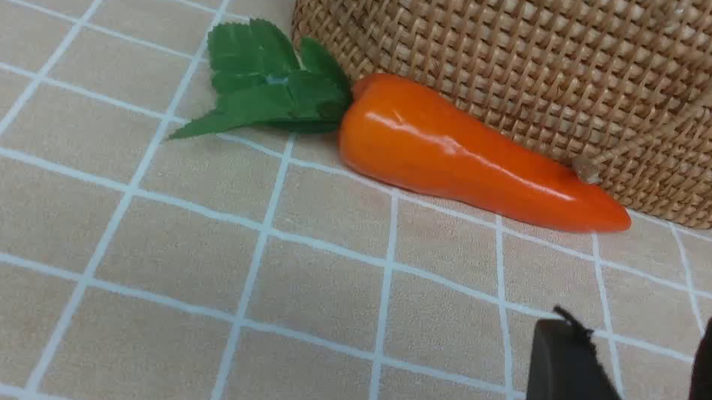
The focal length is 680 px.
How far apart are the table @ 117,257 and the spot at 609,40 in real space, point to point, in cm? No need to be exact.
19 cm or so.
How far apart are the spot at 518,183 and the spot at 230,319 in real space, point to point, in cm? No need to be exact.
13 cm or so.
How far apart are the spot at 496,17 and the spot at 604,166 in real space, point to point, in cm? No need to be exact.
9 cm or so.
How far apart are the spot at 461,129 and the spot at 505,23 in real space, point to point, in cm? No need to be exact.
5 cm or so.
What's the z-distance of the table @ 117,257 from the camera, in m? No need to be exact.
I'd estimate 0.22 m.
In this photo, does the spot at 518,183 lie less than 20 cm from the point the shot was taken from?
No
